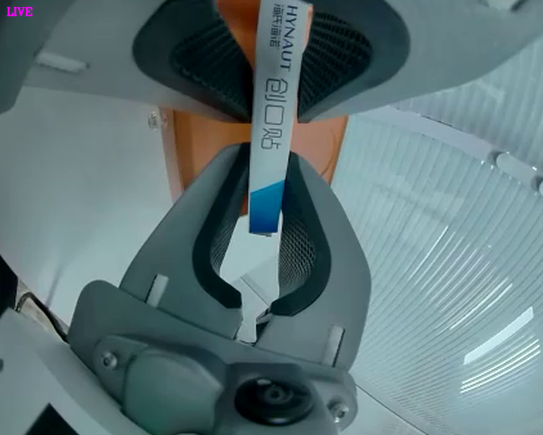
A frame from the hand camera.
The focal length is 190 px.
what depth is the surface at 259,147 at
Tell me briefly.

Approximately 82 millimeters.

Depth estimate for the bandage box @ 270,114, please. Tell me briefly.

Around 74 millimeters.

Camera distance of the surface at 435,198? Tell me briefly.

Around 337 millimeters.

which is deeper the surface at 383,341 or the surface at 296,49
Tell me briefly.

the surface at 383,341

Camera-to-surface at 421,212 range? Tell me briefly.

It's 372 millimeters away.

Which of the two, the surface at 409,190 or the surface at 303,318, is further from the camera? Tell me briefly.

Looks like the surface at 409,190.

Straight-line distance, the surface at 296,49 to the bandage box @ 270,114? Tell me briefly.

Best guess: 28 millimeters.

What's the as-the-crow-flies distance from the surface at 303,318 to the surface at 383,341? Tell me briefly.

That's roughly 755 millimeters.

